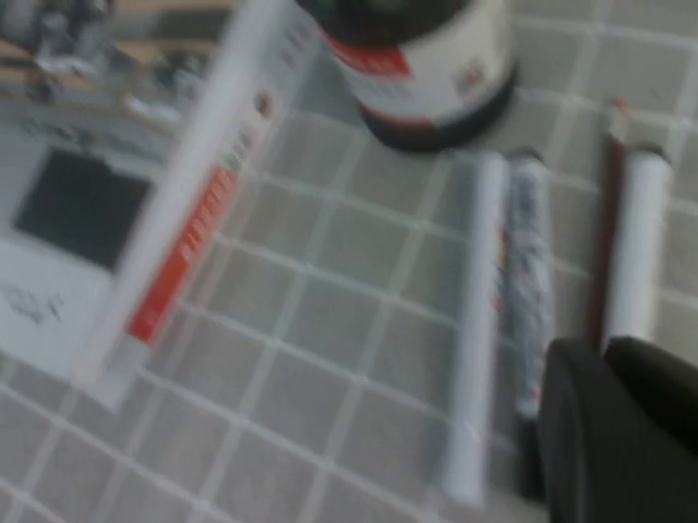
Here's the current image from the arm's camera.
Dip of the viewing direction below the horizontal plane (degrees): 61°
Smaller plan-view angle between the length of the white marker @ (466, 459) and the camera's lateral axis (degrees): 81°
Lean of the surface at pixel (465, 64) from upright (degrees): 4°
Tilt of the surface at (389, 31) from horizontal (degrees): 85°
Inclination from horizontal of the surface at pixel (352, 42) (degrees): 86°
